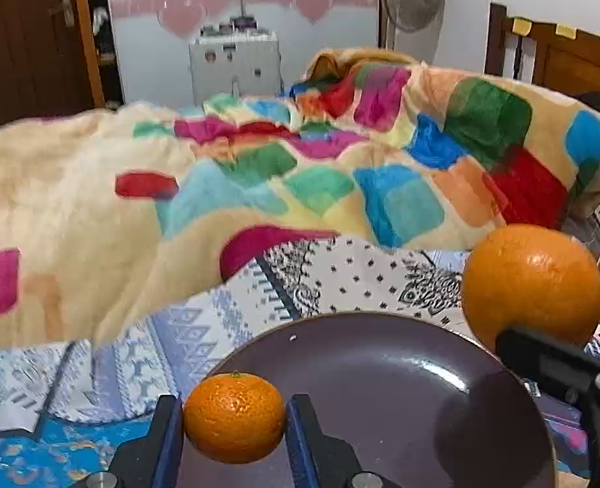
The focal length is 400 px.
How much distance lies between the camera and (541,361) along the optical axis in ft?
0.36

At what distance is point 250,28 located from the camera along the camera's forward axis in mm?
1512

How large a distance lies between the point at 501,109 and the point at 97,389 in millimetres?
668

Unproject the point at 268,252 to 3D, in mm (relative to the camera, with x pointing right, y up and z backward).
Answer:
(-27, -7, -346)

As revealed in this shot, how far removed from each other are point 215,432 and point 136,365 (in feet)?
0.76

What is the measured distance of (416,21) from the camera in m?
1.51

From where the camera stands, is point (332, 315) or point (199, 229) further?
point (199, 229)

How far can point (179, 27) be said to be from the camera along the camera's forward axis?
160.0cm

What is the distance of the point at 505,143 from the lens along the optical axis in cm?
56.7

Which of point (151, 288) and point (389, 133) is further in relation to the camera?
point (389, 133)

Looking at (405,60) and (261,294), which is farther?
(405,60)

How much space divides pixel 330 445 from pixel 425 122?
0.69 metres

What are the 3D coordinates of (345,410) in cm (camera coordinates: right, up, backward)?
(2.6, -8.7, -20.0)

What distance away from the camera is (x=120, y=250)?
1.247 feet

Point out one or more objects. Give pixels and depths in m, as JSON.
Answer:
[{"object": "orange", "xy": [532, 285], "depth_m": 0.125}, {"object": "dark purple plate", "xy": [398, 406], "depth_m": 0.200}, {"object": "colourful blanket", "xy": [235, 198], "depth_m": 0.415}, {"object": "small mandarin", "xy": [233, 417], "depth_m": 0.103}]

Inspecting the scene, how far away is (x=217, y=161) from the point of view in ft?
1.89

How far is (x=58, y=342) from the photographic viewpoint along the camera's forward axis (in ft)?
1.02

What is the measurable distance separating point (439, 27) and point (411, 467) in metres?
1.96
